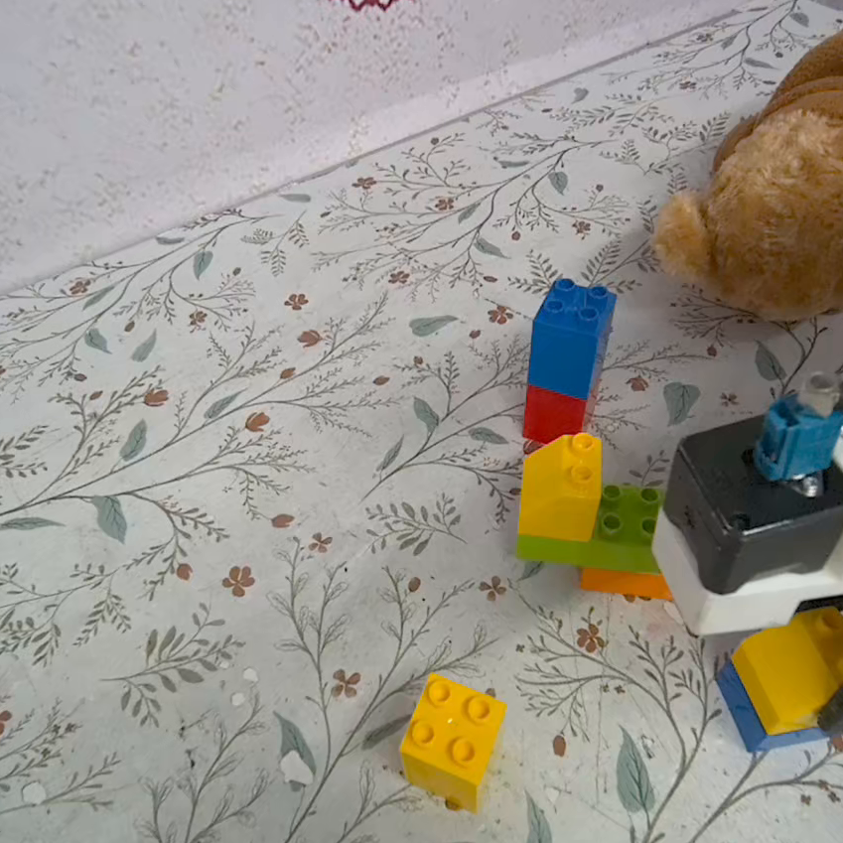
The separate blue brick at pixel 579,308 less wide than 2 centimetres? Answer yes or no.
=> No
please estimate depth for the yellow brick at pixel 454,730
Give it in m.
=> It's about 0.247 metres away.
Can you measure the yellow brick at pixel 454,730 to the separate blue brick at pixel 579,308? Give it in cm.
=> Roughly 19.1 centimetres.
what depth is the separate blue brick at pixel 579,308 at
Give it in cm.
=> Somewhere near 31.5 centimetres.
